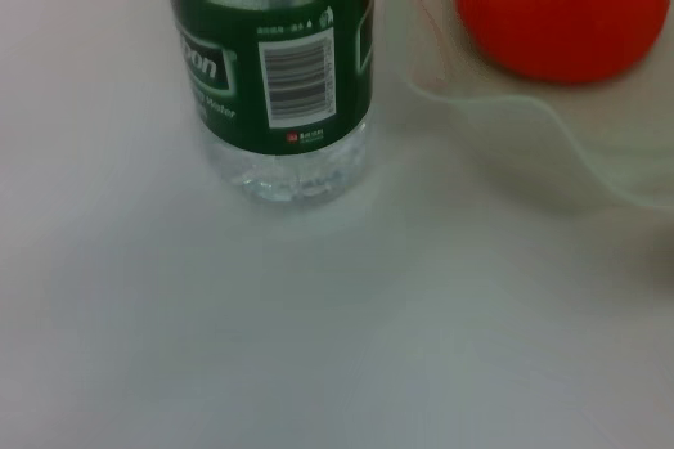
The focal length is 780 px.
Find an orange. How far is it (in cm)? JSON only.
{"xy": [562, 36], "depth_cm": 27.1}
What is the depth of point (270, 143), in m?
0.244
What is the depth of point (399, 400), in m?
0.234
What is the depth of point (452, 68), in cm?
30.0
